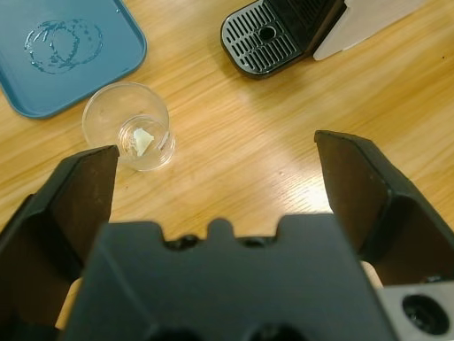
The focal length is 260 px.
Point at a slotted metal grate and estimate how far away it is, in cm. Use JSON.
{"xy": [257, 42], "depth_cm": 30.5}
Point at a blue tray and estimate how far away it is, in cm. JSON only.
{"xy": [57, 34], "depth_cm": 31.7}
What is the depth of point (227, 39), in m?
0.305
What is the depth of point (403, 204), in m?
0.072
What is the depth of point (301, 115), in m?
0.321
